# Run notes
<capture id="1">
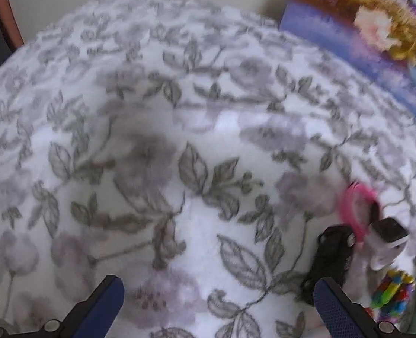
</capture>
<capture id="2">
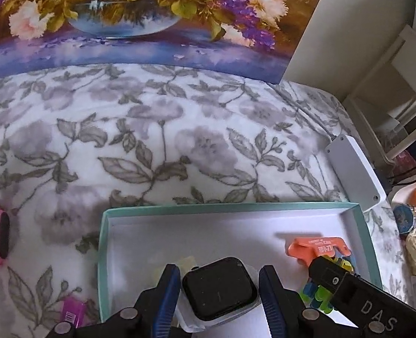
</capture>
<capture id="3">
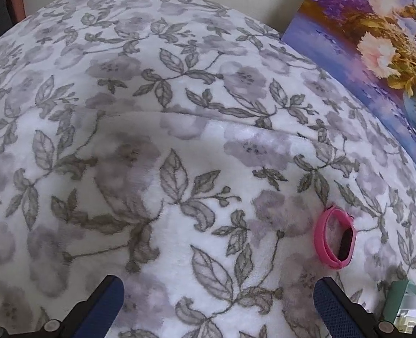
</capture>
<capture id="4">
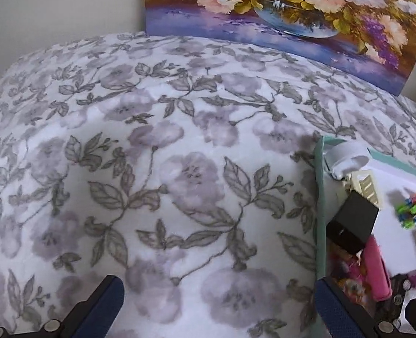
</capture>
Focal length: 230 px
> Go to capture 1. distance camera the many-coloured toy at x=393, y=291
Around 5.4 in.
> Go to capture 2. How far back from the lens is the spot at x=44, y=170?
It's roughly 7.7 in from the lens.
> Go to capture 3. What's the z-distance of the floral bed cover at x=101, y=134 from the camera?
Roughly 8.4 in from the viewpoint.
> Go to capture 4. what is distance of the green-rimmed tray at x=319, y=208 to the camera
8.2 in.
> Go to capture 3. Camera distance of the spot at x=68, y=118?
Approximately 8.3 in.
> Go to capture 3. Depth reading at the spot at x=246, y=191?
Depth: 8.6 in.
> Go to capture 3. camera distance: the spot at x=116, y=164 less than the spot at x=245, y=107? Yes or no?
Yes
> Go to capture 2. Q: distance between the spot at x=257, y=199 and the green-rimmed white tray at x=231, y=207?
Somewhere around 2.2 in.
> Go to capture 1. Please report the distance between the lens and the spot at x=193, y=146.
8.7 in.
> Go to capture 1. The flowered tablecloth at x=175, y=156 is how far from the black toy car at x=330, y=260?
Roughly 6.6 in in a straight line.
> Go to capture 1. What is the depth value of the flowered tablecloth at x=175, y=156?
Looks like 8.5 in.
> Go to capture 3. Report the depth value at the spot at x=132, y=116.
8.6 in, roughly.
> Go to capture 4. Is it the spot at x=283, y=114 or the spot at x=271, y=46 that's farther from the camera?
That would be the spot at x=271, y=46.
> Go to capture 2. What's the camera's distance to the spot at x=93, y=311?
5.6 in, roughly.
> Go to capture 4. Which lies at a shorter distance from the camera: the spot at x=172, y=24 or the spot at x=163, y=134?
The spot at x=163, y=134 is in front.
